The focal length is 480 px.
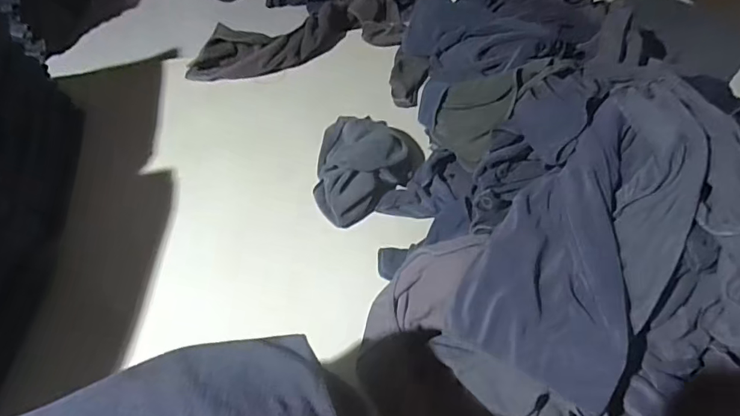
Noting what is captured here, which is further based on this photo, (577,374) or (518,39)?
(518,39)

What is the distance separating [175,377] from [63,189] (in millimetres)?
546

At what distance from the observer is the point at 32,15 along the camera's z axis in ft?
3.584

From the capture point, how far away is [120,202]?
30.69 inches

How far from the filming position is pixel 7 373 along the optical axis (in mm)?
621

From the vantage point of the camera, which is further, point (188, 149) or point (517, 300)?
point (188, 149)

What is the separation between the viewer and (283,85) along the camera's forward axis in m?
1.017

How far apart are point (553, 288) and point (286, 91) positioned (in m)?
0.688

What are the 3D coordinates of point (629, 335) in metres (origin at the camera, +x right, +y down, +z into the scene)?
(0.292, 0.143, 0.536)

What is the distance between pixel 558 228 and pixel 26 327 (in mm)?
719

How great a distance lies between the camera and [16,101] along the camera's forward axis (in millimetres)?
755

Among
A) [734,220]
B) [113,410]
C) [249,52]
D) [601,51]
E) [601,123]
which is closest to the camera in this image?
[113,410]

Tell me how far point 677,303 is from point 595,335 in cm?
10.6

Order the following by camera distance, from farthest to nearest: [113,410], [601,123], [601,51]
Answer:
1. [601,51]
2. [601,123]
3. [113,410]

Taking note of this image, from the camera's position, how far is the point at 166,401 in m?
0.362

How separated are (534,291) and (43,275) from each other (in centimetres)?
66.3

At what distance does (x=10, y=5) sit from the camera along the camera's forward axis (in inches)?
39.75

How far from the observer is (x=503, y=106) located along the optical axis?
730mm

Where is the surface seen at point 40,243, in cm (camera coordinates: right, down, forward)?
(-46.0, 4.9, 66.3)

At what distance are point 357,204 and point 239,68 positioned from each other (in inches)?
18.34

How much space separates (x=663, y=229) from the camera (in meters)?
0.525

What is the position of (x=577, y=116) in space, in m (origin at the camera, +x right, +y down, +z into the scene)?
(0.276, -0.121, 0.632)

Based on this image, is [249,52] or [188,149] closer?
[188,149]
